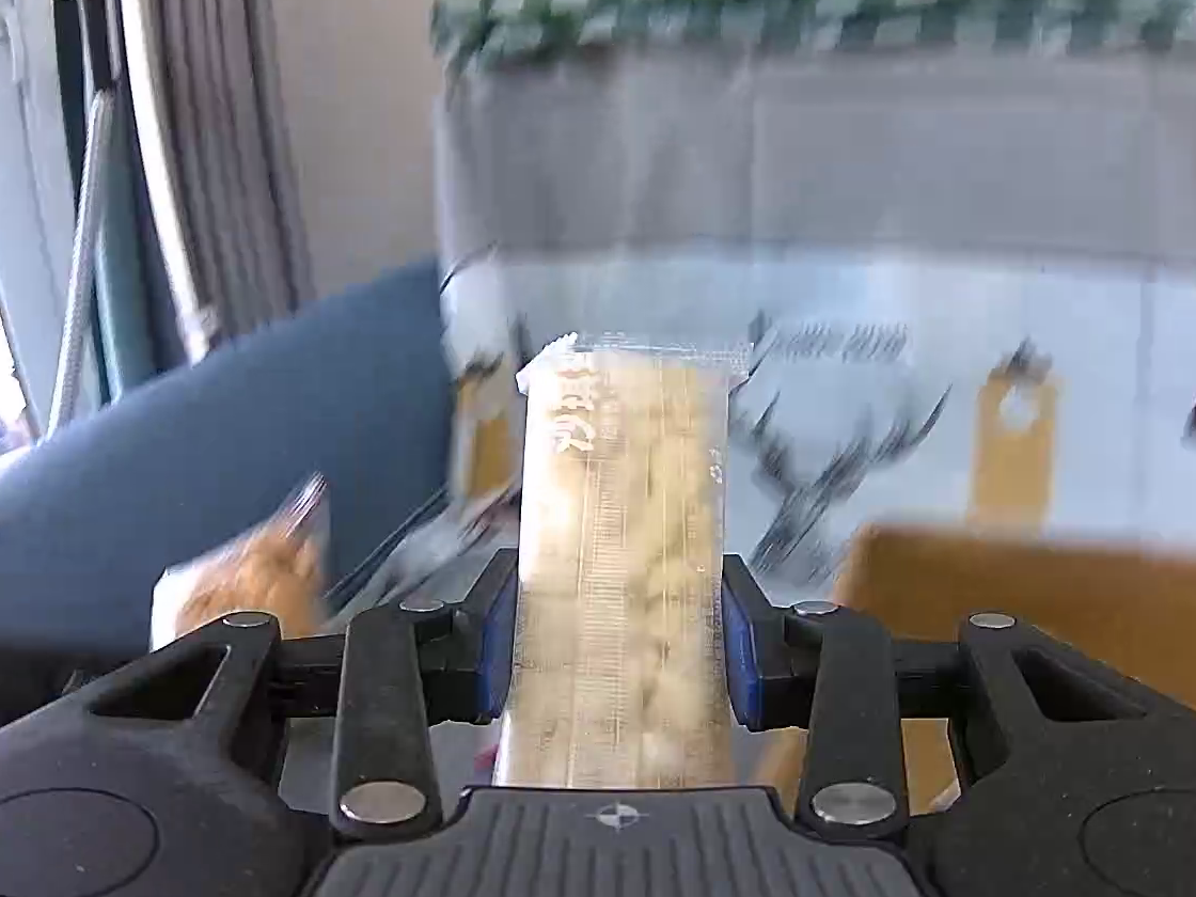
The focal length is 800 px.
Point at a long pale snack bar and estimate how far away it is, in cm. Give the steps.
Position in the image: (624, 555)
Endpoints: (519, 559), (720, 566)
Apparent span = √((720 − 519)² + (566 − 559)²) = 201 px
Actual span ≈ 3.3 cm
Distance = focal length × actual span ÷ apparent span = 800 × 3.3 ÷ 201 = 13.1 cm
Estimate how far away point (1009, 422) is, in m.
0.542
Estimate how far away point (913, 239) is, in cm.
57.2
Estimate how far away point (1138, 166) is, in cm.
49.0
